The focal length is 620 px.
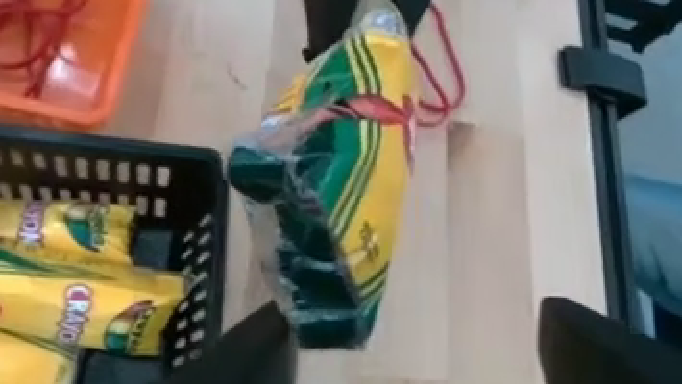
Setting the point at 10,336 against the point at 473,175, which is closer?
the point at 10,336

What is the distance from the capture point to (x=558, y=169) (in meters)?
0.335

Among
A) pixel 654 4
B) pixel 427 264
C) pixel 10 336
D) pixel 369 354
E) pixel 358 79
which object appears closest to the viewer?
pixel 358 79

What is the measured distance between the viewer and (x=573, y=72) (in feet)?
1.167

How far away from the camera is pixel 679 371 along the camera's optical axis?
0.242 feet

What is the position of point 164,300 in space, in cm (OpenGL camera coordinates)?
(-5.9, -3.7, -21.1)

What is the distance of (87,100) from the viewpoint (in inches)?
10.57

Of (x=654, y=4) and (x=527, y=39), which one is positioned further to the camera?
(x=654, y=4)

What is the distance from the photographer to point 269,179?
84 millimetres

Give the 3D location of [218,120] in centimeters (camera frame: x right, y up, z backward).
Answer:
(-5.6, 3.3, -28.6)

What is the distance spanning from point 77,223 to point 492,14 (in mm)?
254

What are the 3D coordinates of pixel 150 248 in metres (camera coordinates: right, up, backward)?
(-0.076, -0.023, -0.252)

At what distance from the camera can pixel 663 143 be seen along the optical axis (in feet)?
4.872

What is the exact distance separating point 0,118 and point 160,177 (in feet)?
0.179

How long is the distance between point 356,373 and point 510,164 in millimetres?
139

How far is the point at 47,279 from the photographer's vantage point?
0.198 m

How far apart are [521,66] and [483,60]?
0.083ft

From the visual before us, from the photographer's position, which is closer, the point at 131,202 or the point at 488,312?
the point at 131,202

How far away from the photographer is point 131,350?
0.716 feet

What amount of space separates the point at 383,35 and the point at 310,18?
3.1 cm

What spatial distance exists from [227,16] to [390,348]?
176 millimetres

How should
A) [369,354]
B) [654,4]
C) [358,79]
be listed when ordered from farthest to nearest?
[654,4] > [369,354] > [358,79]

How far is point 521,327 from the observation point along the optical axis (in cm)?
29.6
